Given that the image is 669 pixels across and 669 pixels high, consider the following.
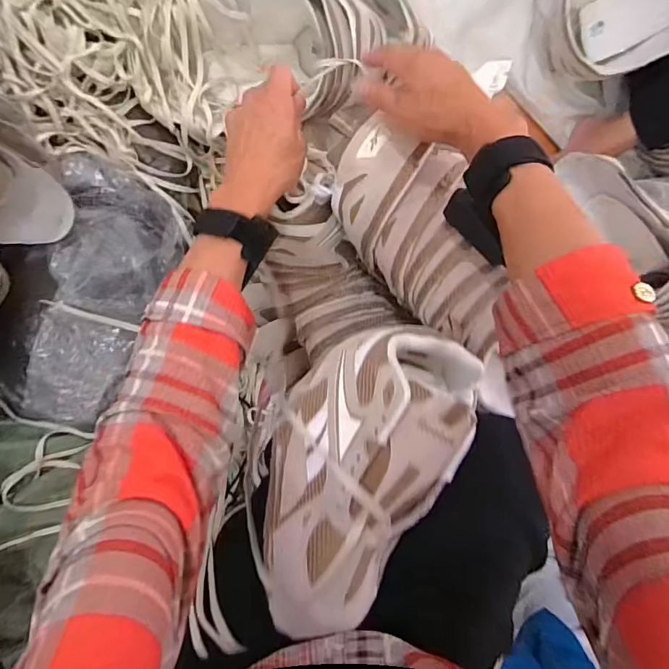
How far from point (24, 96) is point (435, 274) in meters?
0.562

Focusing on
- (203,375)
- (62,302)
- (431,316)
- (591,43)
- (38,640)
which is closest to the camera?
(38,640)

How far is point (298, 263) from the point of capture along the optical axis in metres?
0.460

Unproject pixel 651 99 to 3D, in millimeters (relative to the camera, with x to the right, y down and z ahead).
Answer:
(526, -389, 722)

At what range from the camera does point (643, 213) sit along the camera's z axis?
2.055ft

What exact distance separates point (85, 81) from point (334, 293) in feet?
1.440

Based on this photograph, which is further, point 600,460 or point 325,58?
point 325,58

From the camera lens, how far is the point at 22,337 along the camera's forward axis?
1.799 ft

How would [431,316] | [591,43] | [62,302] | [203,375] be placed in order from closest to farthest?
[203,375] → [431,316] → [62,302] → [591,43]

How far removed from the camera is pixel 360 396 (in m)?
0.320

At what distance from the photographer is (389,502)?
12.63 inches

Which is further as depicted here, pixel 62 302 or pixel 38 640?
pixel 62 302

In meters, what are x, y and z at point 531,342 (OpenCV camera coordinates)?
(0.124, 0.005, 0.275)

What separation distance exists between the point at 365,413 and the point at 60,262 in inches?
18.15

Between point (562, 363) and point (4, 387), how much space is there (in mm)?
648

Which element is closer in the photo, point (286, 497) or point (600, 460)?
point (600, 460)

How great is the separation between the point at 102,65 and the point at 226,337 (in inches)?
19.10

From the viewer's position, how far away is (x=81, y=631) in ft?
0.659

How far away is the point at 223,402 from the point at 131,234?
409 millimetres

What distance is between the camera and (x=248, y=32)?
59.0 cm

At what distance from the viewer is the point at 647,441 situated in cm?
21.7

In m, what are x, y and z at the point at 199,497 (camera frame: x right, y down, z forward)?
(-0.087, 0.105, 0.281)

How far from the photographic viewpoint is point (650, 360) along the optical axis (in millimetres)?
229
